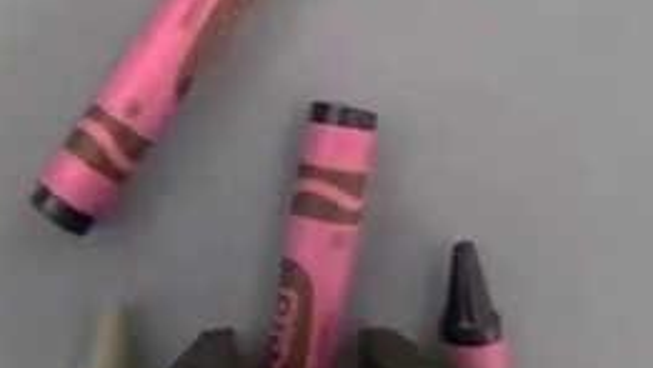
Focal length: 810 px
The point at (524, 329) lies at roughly 4.5 in from the camera.
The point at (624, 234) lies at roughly 4.6 in from the camera.
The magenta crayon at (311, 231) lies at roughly 4.0 in from the camera.
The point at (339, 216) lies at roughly 4.0 in from the camera.
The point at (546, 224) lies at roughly 4.5 in from the camera.
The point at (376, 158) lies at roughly 4.2 in from the camera.
